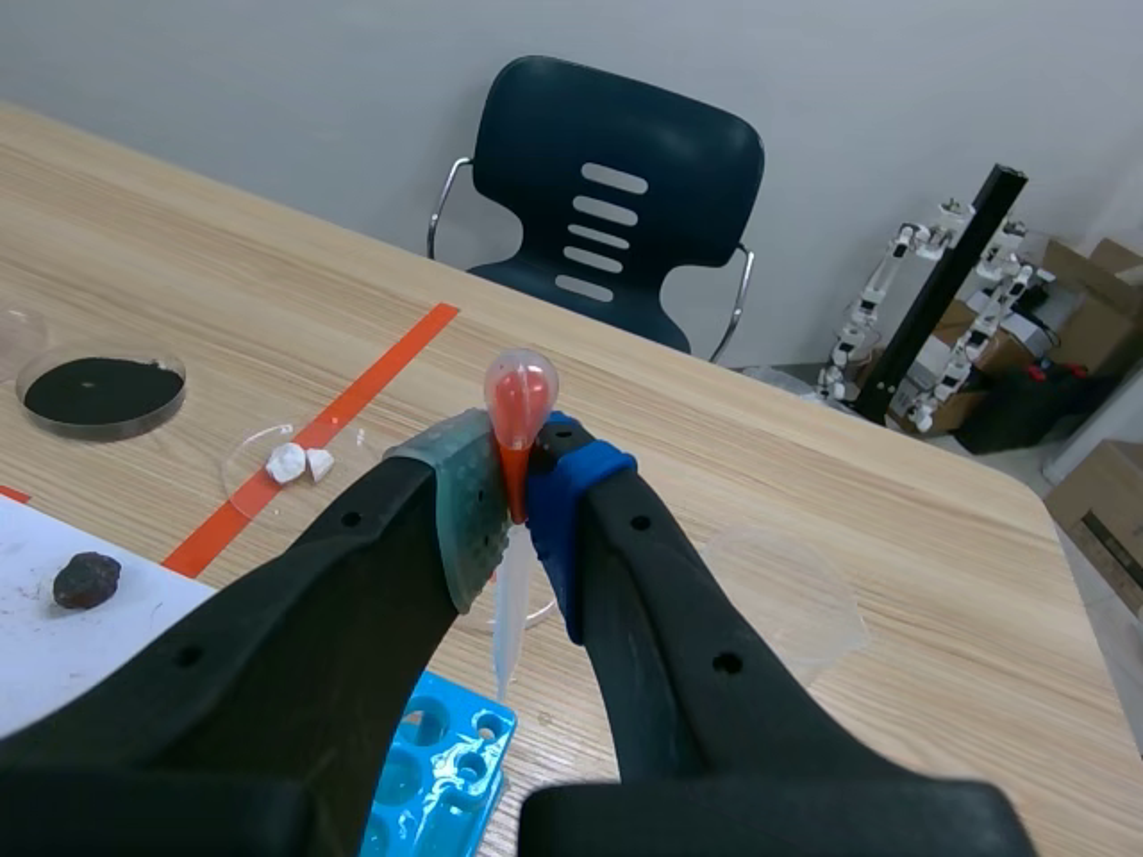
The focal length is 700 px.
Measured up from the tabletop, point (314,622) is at 0.261 m.
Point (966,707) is 0.000 m above the tabletop.
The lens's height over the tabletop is 0.322 m.
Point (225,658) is 0.266 m above the tabletop.
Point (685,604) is 0.272 m above the tabletop.
